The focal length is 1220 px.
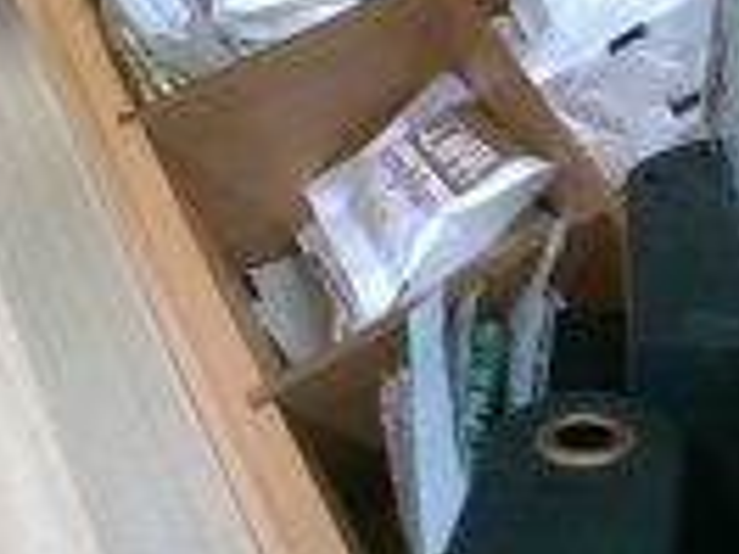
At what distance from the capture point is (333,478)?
24.0 centimetres

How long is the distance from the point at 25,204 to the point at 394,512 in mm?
144

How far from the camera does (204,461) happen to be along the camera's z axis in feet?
0.971

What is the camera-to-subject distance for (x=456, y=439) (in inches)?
7.75

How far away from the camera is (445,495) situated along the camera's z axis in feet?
0.628

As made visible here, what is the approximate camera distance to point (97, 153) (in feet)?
0.818

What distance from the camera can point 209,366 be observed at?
22.1 cm

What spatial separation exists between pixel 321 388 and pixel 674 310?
0.469 ft

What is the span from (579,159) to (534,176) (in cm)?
1.4

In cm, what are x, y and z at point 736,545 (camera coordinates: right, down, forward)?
(2.4, 1.8, 7.9)

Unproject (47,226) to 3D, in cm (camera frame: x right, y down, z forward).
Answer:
(-8.0, -1.4, 33.8)

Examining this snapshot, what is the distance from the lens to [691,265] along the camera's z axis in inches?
3.39

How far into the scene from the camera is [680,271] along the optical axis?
86 millimetres

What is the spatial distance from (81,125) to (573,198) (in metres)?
0.098
